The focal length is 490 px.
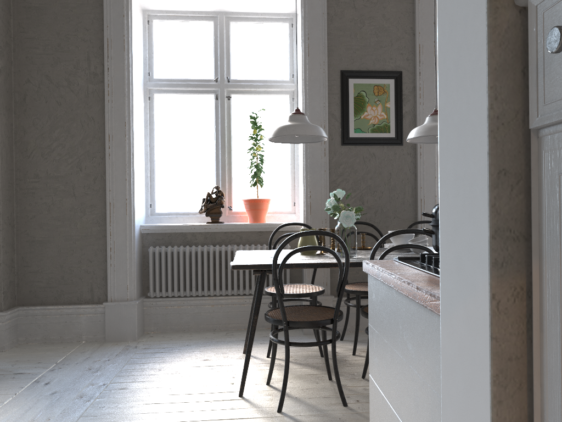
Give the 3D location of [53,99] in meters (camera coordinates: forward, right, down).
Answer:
(3.81, -1.95, -0.87)

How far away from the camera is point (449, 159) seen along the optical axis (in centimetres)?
74

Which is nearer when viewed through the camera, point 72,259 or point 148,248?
point 72,259

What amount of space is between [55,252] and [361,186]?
249cm

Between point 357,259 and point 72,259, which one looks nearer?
point 357,259

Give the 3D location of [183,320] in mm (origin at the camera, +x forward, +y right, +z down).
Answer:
(4099, -1003, 923)

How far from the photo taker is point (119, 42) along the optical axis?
3.82 metres

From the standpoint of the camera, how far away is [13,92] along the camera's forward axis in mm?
3777

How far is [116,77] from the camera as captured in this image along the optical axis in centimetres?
382

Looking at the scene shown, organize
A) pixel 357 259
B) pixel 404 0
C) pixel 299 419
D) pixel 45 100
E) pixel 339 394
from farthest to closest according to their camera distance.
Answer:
1. pixel 404 0
2. pixel 45 100
3. pixel 357 259
4. pixel 339 394
5. pixel 299 419

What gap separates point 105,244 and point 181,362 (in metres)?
1.21

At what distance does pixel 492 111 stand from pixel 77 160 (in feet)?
12.4

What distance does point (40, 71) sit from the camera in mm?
3794

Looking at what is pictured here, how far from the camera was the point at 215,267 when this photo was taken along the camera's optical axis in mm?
4040

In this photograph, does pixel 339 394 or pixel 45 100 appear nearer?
pixel 339 394

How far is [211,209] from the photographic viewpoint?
4.12 metres

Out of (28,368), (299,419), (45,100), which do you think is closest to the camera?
(299,419)

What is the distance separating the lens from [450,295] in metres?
0.75

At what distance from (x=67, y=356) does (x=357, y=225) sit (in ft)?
7.81

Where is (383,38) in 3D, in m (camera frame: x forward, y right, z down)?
(4.04, 0.68, -1.44)

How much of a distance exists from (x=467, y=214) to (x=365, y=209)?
3365 millimetres

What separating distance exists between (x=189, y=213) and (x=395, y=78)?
2.12 m

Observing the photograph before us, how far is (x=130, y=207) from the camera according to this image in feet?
12.6
